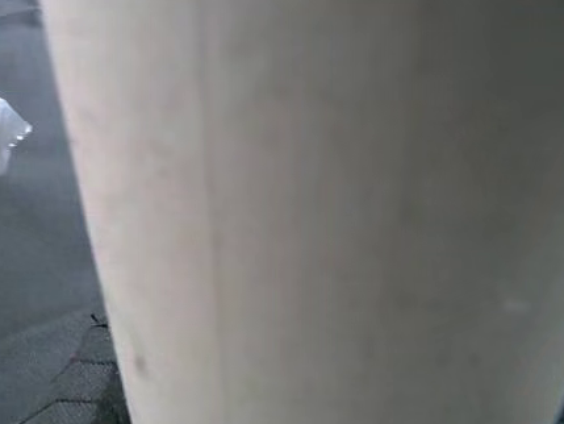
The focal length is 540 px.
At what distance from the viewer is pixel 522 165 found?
4.2 centimetres

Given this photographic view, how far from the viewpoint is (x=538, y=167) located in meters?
0.043

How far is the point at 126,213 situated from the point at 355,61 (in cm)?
2.4

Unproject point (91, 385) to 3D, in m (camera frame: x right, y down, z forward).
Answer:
(-0.026, 0.023, 0.069)

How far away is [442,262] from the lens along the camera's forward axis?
0.044 meters

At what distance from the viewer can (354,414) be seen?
5.0 centimetres

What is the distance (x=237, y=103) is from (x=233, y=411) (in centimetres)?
3.0

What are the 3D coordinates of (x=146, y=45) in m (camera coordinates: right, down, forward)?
(-0.010, -0.012, 0.041)

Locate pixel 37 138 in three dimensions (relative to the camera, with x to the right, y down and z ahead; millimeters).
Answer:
(-97, -29, 210)

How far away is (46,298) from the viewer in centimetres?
16.0

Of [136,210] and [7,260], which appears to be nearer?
[136,210]

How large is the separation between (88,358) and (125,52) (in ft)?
0.159

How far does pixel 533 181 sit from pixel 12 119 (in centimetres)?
22.2

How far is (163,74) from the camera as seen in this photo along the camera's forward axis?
0.041 m

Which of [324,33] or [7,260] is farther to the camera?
[7,260]

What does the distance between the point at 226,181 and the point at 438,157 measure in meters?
0.016

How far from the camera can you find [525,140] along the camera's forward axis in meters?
0.041

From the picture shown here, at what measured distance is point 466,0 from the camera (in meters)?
0.037

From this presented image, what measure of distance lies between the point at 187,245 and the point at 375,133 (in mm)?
18

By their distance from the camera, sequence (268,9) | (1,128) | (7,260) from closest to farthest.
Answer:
(268,9) < (7,260) < (1,128)

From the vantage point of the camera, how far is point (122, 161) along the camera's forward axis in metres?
0.046

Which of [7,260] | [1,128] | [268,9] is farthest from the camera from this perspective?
[1,128]

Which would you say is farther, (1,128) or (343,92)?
(1,128)
